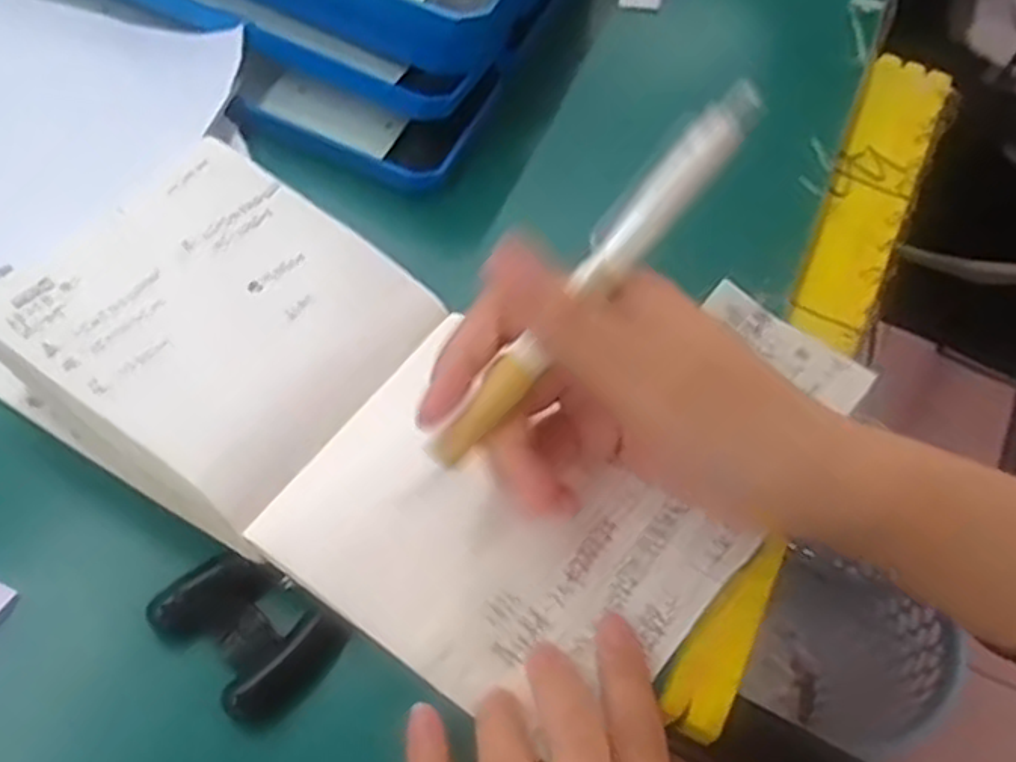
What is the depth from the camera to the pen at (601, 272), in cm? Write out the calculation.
Edges: (756, 86), (444, 466)
Physical span across the view ≈ 13.8 cm
Span in pixels = sqrt((756 - 444)^2 + (466 - 86)^2) = 492 px
Focal length ≈ 920 px
Distance = focal length * physical span / span in pixels = 920 * 13.8 / 492 = 25.8 cm
